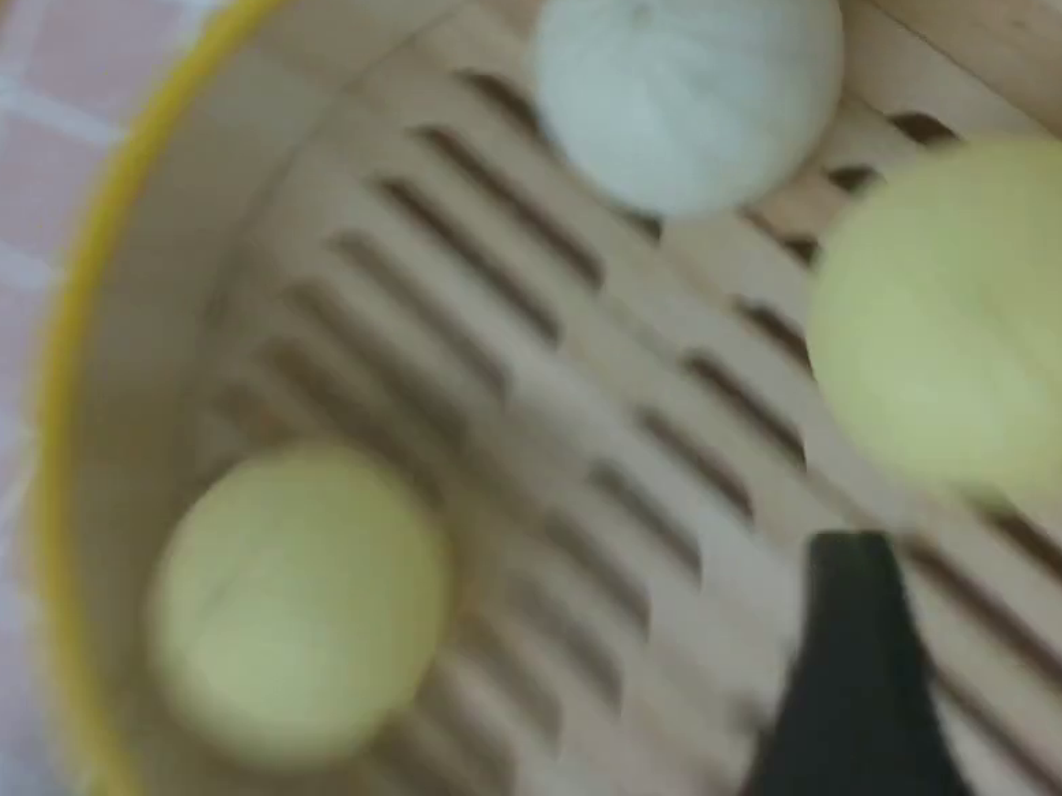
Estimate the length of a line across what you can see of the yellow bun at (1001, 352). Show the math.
True size ≈ 5.7 cm
Edges: (1001, 135), (1001, 504)
Size in the image = 504 - 135 = 369 px
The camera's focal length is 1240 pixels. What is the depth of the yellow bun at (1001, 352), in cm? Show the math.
Distance = focal length * true size / size in the image = 1240 * 5.7 / 369 = 19.2 cm
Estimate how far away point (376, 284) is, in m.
0.255
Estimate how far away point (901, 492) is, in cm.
21.8
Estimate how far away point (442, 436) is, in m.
0.248
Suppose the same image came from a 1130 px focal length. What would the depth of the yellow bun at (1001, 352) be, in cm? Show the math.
Distance = focal length * true size / size in the image = 1130 * 5.7 / 369 = 17.5 cm
